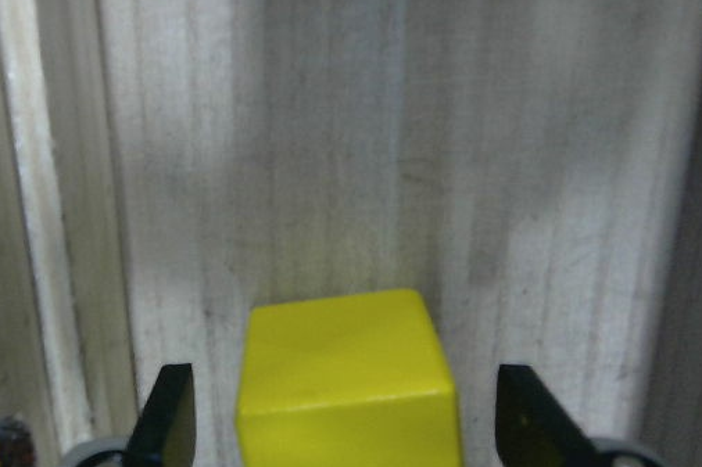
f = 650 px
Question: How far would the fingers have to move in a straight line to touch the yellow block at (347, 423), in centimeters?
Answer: approximately 2.6 centimeters

